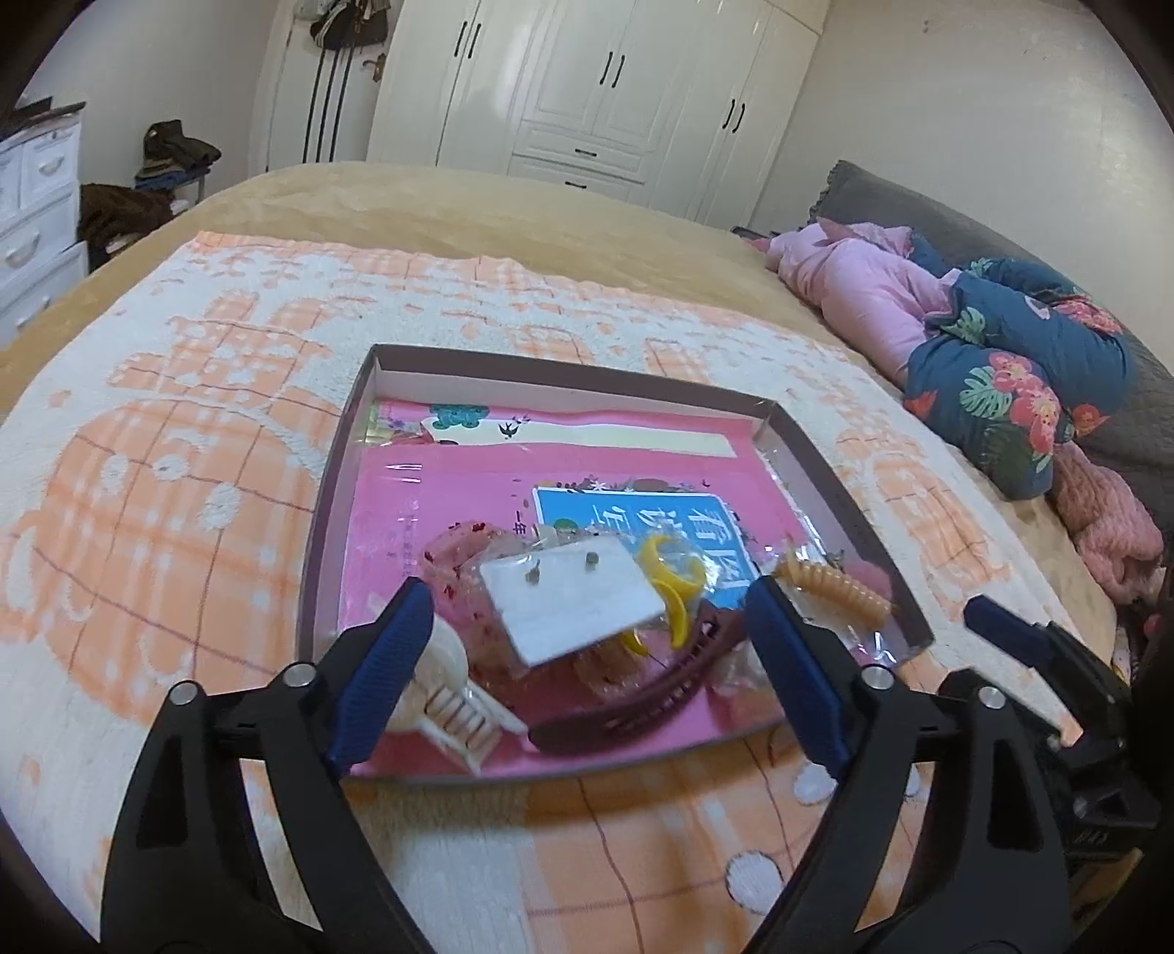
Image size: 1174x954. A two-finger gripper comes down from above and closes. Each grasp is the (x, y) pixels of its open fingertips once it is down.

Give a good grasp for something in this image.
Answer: [[573, 745], [586, 813]]

